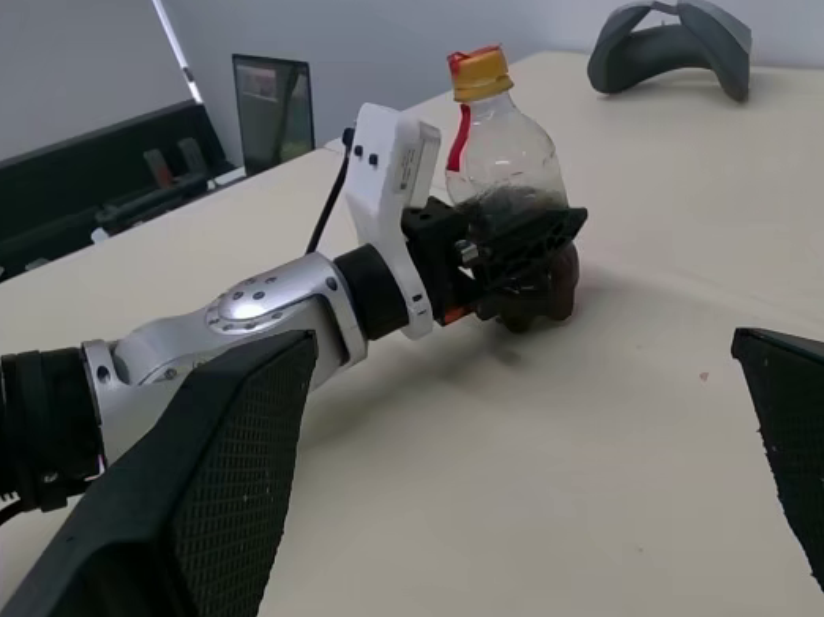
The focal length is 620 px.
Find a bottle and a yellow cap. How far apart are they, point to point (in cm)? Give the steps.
Bottle: at (504, 172), depth ≈ 31.6 cm
Yellow cap: at (479, 73), depth ≈ 30.1 cm
Difference across the image ≈ 4.7 cm
Depth difference = 31.6 - 30.1 = 1.5 cm
Distance = sqrt(difference across the image^2 + depth difference^2) = sqrt(4.7^2 + 1.5^2) = 4.9 cm
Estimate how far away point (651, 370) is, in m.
0.32
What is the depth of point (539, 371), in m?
0.34
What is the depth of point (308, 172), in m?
0.68
